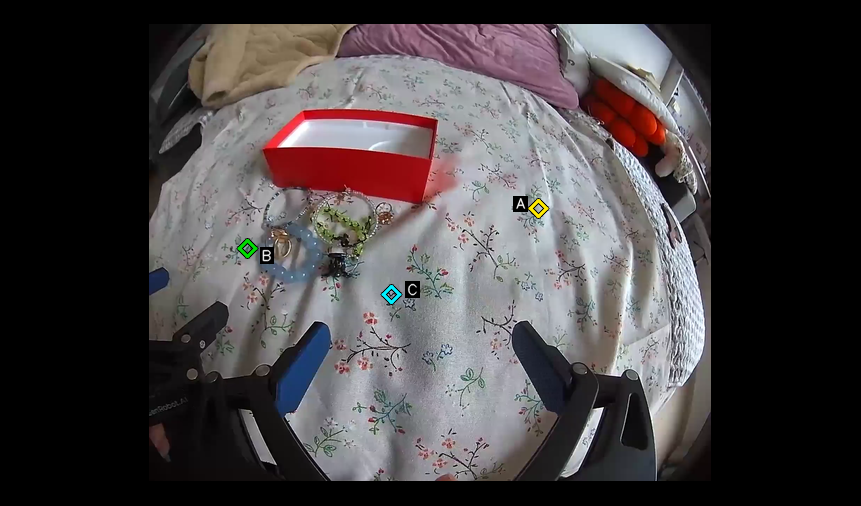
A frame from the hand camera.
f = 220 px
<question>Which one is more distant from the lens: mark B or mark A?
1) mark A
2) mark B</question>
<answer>1</answer>
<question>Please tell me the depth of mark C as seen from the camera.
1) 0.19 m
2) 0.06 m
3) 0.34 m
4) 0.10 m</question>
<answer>1</answer>
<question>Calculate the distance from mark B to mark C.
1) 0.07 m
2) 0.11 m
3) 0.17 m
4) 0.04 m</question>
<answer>3</answer>
